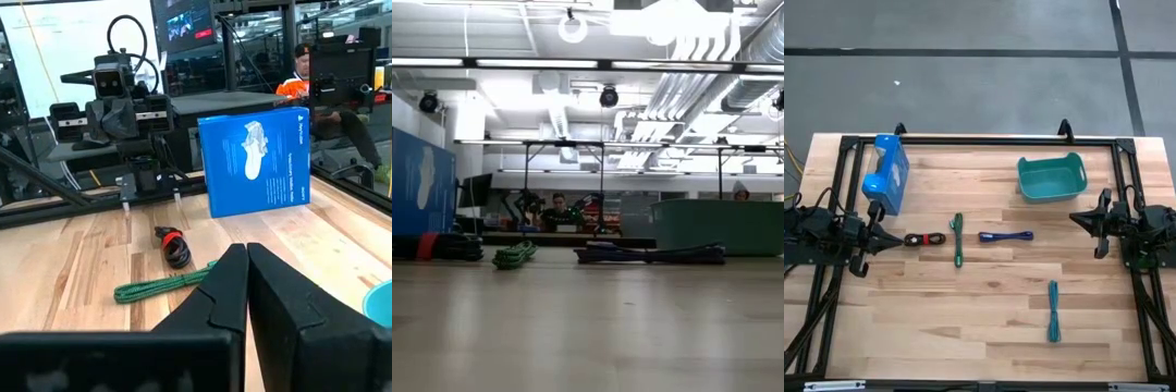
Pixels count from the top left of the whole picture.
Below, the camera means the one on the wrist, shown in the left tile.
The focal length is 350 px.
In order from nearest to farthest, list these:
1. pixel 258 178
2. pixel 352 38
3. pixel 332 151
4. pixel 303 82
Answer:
pixel 258 178 → pixel 352 38 → pixel 303 82 → pixel 332 151

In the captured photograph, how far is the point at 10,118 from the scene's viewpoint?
3367 millimetres

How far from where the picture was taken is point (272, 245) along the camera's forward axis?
1.663 feet

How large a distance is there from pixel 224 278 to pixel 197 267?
40.8cm

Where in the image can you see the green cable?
[160, 285]

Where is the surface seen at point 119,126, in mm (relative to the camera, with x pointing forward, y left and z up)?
(534, 114, 104)

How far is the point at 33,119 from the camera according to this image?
302.6cm

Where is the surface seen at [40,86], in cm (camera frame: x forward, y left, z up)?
(291.6, 125.6, 89.0)

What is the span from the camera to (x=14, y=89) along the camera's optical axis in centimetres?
326.3

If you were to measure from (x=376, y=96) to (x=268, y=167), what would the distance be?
7.048 ft

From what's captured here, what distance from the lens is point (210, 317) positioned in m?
0.06

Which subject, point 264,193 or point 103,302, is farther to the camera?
point 264,193

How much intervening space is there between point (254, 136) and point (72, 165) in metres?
0.66

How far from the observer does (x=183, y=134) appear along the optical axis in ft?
3.67

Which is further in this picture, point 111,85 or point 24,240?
point 24,240

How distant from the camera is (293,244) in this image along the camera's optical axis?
50.1 cm

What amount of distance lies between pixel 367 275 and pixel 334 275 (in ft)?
0.12

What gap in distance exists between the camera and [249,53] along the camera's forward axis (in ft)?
11.57

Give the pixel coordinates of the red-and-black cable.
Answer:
(173, 245)
